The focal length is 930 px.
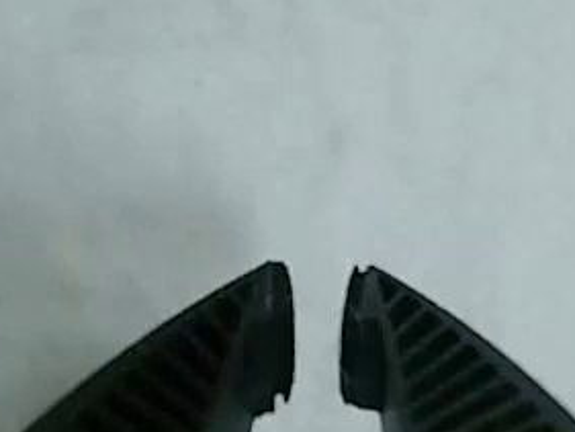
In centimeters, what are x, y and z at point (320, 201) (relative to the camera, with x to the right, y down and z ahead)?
(0.6, -0.3, 16.6)

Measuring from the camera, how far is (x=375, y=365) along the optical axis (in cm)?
11.9

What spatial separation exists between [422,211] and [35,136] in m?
0.069

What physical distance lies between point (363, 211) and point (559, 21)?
0.057 metres

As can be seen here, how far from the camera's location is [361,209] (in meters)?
0.168

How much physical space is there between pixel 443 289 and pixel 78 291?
66 millimetres

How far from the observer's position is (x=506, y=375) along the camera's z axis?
109 millimetres

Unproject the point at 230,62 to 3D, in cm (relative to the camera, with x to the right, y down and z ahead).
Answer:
(-1.0, -2.7, 16.2)

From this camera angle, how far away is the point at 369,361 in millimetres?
120

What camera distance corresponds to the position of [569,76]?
0.598ft

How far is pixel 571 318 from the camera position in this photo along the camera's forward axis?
0.593 feet

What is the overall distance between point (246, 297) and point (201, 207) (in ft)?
0.117

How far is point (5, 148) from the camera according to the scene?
0.150 m

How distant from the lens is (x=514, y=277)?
0.176m

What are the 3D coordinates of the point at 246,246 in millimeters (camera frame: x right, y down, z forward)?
(-7, 5, 161)

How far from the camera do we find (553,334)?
18.0 centimetres

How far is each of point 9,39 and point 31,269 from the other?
3.7 centimetres

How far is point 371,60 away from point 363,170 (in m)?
0.021
